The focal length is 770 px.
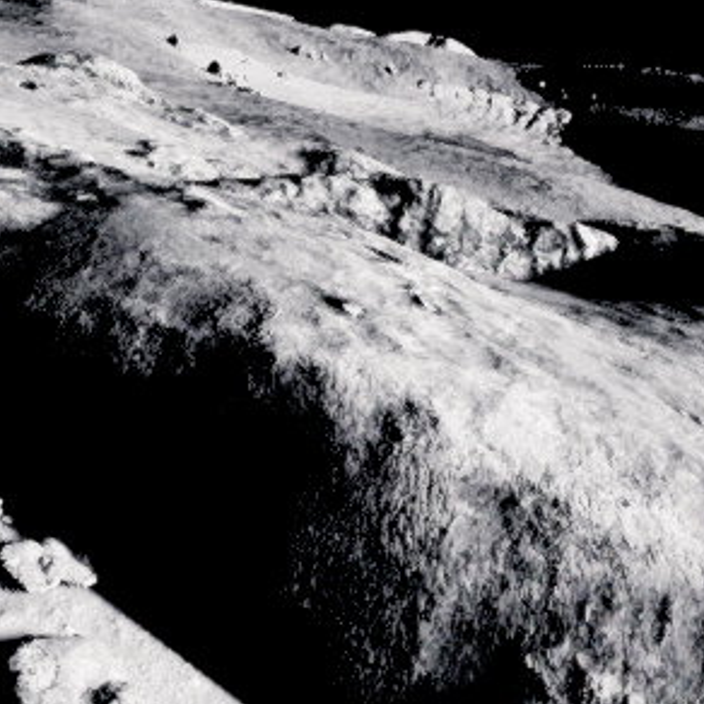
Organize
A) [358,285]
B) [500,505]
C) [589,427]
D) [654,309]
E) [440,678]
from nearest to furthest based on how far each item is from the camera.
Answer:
[440,678]
[500,505]
[589,427]
[358,285]
[654,309]

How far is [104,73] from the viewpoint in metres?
37.5

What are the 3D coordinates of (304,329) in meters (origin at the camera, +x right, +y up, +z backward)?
(-0.44, 0.16, -7.14)

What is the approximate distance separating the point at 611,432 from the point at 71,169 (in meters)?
7.29

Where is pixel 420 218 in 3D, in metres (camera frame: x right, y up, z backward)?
(1.71, 3.27, -20.89)

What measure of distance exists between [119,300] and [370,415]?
254 cm

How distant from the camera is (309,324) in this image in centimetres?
728

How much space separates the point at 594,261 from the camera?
75.6 ft

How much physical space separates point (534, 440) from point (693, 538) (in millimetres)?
1620

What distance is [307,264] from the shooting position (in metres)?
8.83

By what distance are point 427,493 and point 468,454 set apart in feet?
1.74

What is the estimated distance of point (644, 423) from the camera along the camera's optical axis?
8560 mm

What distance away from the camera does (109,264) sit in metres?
7.56

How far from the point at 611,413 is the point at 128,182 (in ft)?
21.0

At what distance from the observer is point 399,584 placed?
19.7ft

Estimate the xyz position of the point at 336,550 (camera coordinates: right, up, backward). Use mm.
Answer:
(-132, -1630, -6062)

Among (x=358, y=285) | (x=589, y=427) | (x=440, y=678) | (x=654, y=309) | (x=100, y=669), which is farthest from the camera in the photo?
(x=654, y=309)

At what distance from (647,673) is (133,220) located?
6679mm

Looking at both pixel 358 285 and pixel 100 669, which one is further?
pixel 358 285

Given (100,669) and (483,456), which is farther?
(483,456)

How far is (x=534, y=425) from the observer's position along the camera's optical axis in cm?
719

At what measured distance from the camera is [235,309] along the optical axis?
720 centimetres
